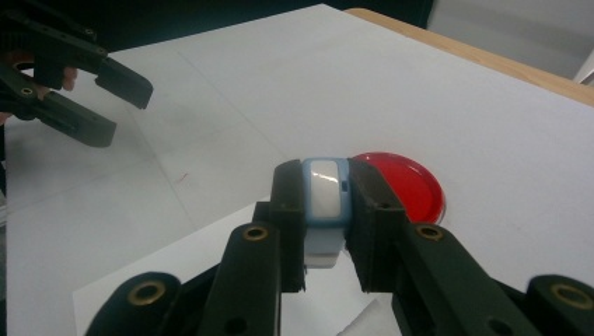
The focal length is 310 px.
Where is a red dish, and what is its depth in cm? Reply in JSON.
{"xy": [413, 182], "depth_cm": 22.1}
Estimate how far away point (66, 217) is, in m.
0.22
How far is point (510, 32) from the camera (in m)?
1.40
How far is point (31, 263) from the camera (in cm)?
19.2
